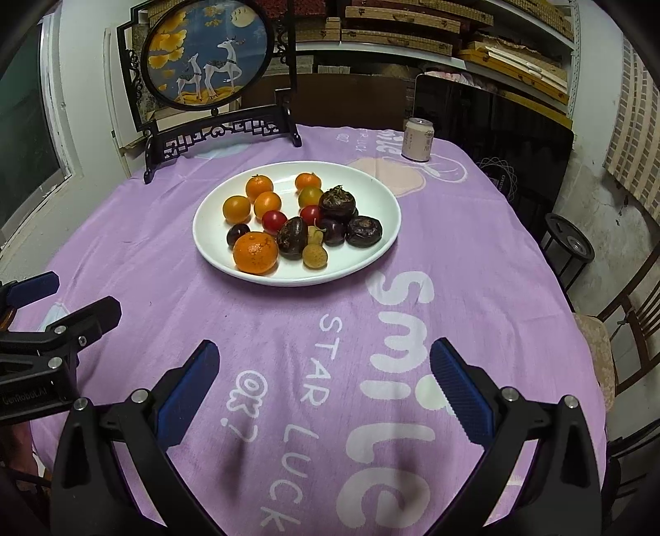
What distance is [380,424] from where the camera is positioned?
0.529 ft

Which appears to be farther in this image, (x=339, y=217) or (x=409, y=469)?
(x=339, y=217)

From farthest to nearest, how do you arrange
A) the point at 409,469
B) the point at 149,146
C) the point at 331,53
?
the point at 331,53
the point at 149,146
the point at 409,469

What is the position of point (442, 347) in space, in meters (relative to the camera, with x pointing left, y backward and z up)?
(-0.050, -0.098, -0.034)

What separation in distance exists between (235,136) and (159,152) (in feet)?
0.666

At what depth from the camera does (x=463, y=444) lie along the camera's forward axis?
0.457 feet

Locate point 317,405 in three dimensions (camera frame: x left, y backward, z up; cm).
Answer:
(0.7, -17.4, -10.4)

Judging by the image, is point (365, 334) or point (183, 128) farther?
point (183, 128)

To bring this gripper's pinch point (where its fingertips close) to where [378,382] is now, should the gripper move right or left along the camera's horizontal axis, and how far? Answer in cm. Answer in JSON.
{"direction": "right", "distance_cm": 4.0}

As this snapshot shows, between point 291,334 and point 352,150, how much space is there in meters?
0.449

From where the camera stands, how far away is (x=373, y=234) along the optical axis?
27.4 centimetres

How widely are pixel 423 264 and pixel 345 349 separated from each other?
0.136 m

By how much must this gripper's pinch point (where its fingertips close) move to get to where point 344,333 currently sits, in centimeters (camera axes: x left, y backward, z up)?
(-1.4, -8.8, -2.0)

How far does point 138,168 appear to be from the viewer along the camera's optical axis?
1.173 metres

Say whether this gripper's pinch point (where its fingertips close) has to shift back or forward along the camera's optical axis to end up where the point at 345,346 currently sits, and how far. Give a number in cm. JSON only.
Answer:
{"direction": "forward", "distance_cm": 8.0}

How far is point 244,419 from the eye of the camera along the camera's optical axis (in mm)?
163

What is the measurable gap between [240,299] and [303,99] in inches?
46.00

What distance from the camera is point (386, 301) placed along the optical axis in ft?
0.795

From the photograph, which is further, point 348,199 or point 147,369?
point 348,199

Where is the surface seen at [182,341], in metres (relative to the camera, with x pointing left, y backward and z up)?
(0.137, -0.206, -0.068)

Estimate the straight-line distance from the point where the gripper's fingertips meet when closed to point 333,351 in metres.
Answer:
0.084

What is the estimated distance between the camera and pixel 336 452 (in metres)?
0.147

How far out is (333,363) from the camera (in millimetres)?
199

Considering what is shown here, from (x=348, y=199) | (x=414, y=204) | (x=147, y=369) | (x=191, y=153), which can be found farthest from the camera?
(x=191, y=153)

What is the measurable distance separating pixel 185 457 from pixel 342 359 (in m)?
0.157

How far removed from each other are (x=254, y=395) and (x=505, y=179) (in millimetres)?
1419

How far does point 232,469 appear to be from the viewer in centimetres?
13.3
